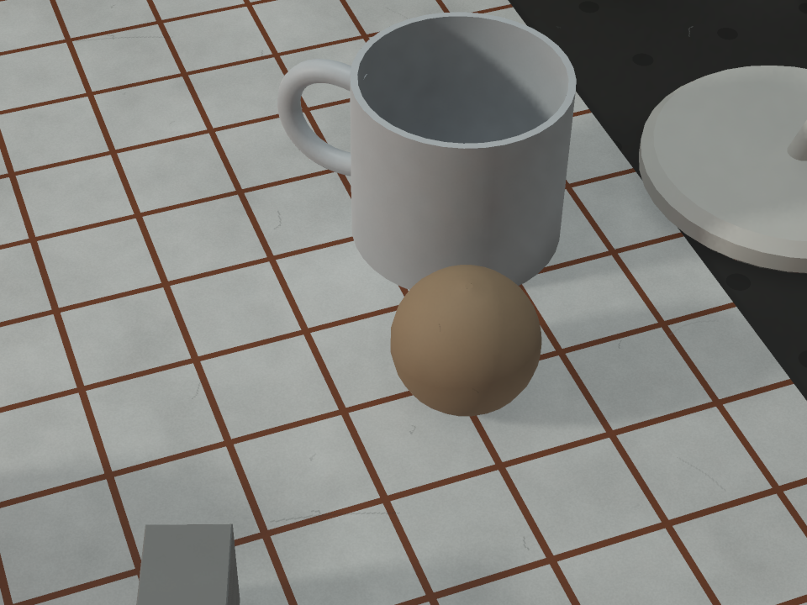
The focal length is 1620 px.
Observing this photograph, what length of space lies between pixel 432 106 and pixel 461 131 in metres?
0.020

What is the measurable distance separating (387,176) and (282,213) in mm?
83

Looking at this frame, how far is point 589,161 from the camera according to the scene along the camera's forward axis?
0.729 metres

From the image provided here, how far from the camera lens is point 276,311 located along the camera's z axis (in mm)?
659

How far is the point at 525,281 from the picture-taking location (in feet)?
2.206

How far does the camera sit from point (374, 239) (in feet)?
2.181

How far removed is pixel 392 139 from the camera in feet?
2.033

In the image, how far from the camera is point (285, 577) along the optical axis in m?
0.565

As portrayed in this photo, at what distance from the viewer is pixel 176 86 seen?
765mm

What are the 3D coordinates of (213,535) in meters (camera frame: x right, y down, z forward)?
(-0.061, 0.075, 0.524)

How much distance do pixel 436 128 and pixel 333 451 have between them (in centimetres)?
17.4

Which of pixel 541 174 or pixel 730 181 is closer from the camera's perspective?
pixel 541 174

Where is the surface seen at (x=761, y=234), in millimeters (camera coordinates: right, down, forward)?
(147, -28, 669)

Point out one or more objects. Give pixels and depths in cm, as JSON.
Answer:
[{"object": "ball", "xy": [466, 340], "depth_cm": 58.0}]

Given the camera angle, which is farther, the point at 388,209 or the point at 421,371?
the point at 388,209

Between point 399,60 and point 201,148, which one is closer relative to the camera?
point 399,60

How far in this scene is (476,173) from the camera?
24.38 inches

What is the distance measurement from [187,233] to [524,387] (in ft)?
0.571
